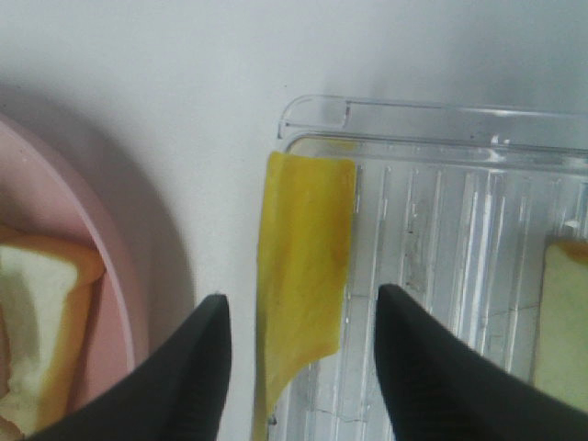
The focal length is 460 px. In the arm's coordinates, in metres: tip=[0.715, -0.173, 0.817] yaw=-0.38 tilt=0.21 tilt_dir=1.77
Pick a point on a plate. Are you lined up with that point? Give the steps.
Plate: pixel (46, 199)
Spot straight below the gripper: (302, 284)
Gap right in the image ≈ -0.108 m
Gap up in the image ≈ 0.018 m
Image right, in the arm's axes = (cos(yaw), sin(yaw)) = (cos(-0.38), sin(-0.38)) = (0.929, -0.371)
Image up, in the arm's axes = (-sin(yaw), cos(yaw)) = (0.371, 0.929)
Move = gap right × image right + gap up × image up = -0.108 × (0.929, -0.371) + 0.018 × (0.371, 0.929) = (-0.094, 0.057) m
Target = tip + move = (0.715, -0.173) + (-0.094, 0.057) = (0.621, -0.116) m
Distance to move = √((-0.094)² + 0.057²) = 0.110 m
Lined up (within 0.02 m)? 0.110 ≥ 0.02, so no
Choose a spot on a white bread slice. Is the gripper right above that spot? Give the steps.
White bread slice: pixel (48, 275)
Spot straight below the gripper: (302, 284)
Gap right in the image ≈ -0.099 m
Gap up in the image ≈ -0.008 m
Image right, in the arm's axes = (cos(yaw), sin(yaw)) = (cos(-0.38), sin(-0.38)) = (0.929, -0.371)
Image up, in the arm's axes = (-sin(yaw), cos(yaw)) = (0.371, 0.929)
Move = gap right × image right + gap up × image up = -0.099 × (0.929, -0.371) + (-0.008) × (0.371, 0.929) = (-0.095, 0.029) m
Target = tip + move = (0.715, -0.173) + (-0.095, 0.029) = (0.620, -0.144) m
Distance to move = √((-0.095)² + 0.029²) = 0.099 m
Lined up (within 0.02 m)? 0.099 ≥ 0.02, so no
